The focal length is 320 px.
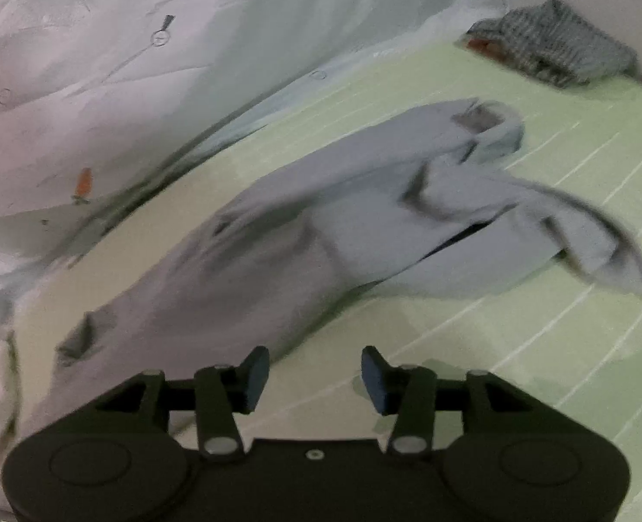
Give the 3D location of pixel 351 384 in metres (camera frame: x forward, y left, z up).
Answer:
(0.196, -0.020, -0.080)

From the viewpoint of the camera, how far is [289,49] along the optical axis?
16.89 inches

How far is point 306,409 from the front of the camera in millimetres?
195

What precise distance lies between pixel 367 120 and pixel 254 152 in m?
0.168

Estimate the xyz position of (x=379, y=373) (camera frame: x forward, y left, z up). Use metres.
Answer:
(0.095, -0.019, -0.035)

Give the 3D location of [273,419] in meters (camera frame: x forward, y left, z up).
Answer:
(0.197, 0.032, -0.108)

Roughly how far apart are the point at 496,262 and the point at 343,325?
122 millimetres

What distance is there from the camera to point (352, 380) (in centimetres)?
19.7

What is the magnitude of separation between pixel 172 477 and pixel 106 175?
53.3 cm

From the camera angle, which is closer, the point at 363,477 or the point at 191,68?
the point at 363,477

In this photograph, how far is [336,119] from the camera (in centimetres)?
41.5

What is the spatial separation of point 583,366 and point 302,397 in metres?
0.189

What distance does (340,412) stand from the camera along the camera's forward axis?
7.36 inches

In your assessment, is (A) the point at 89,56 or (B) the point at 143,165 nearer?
(A) the point at 89,56

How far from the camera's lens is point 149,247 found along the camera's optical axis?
39.8 cm

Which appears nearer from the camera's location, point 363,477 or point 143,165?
point 363,477

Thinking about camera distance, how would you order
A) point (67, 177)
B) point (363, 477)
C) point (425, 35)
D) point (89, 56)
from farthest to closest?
point (425, 35)
point (67, 177)
point (89, 56)
point (363, 477)

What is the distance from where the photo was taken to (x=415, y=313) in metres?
0.210

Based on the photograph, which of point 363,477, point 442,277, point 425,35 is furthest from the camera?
point 425,35

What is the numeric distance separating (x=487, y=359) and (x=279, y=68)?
49.5cm

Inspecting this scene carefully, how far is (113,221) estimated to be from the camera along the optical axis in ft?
1.652

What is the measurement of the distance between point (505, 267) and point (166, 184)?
1.722ft

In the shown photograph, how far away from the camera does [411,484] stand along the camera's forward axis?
43 mm
